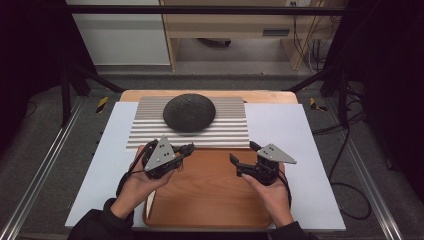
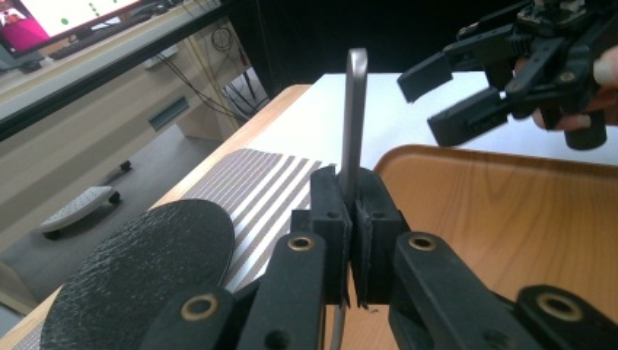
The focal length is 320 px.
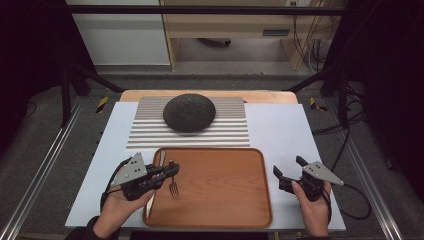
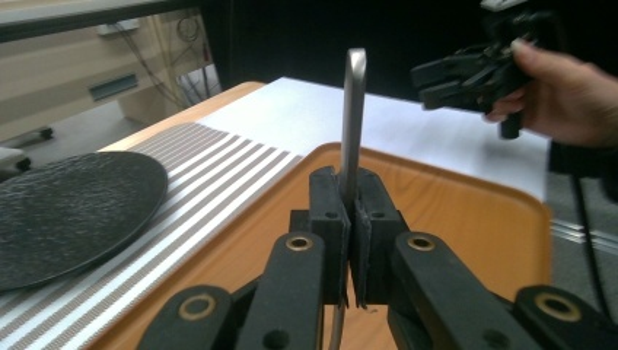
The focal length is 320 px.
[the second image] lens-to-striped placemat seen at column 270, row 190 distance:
40.9 cm
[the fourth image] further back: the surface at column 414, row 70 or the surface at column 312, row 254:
the surface at column 414, row 70
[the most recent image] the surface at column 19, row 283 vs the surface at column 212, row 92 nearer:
the surface at column 19, row 283
